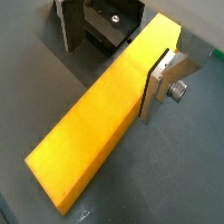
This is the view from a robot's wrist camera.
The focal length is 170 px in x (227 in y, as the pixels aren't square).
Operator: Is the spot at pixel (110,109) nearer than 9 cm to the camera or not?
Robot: No
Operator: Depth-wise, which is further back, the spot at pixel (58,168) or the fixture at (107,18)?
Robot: The fixture at (107,18)
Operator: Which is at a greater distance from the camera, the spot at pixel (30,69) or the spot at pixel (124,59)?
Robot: The spot at pixel (30,69)
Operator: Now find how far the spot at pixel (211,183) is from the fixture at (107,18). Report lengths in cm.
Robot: 19.0 cm
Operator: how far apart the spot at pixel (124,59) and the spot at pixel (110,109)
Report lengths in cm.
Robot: 4.6 cm
